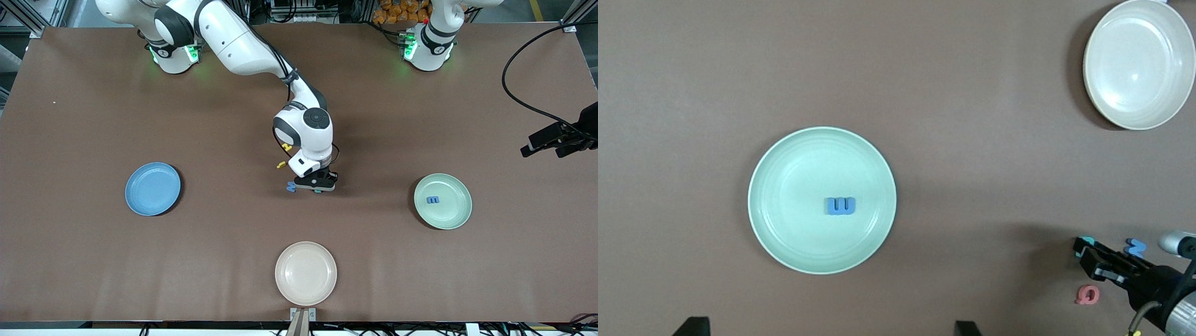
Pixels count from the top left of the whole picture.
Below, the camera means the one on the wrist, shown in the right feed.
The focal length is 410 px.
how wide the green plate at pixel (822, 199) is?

20.0 cm

